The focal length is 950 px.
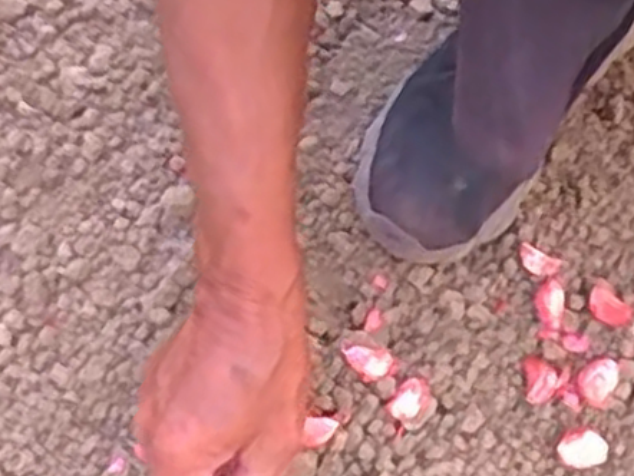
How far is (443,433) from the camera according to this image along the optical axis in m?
0.55

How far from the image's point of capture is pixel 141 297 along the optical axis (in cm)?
58.0

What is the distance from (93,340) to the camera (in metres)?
0.57

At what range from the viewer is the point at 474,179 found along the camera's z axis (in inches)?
22.23

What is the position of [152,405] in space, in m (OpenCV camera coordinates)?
(-0.078, 0.079, 0.452)

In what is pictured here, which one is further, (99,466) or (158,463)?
(99,466)

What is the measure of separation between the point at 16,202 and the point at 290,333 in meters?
0.25

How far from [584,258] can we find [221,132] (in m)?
0.28

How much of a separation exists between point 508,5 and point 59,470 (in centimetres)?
35.9

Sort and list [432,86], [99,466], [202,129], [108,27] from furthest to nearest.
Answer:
[108,27] > [432,86] > [99,466] > [202,129]

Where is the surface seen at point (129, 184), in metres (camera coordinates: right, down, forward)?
(-0.121, -0.035, 0.615)

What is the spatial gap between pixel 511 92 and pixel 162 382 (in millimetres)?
212

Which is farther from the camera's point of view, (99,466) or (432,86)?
(432,86)

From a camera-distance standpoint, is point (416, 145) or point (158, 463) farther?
point (416, 145)

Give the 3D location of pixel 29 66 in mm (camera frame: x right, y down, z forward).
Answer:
(-198, -118, 653)

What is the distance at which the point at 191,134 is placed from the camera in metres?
0.43

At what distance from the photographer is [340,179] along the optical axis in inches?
24.50

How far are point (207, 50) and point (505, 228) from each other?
0.865 feet

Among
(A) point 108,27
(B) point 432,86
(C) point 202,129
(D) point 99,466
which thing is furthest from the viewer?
(A) point 108,27

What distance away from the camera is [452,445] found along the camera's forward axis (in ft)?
1.81

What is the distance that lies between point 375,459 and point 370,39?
0.985 feet

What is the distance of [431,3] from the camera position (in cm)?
69.1

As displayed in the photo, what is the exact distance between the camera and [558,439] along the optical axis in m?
0.56
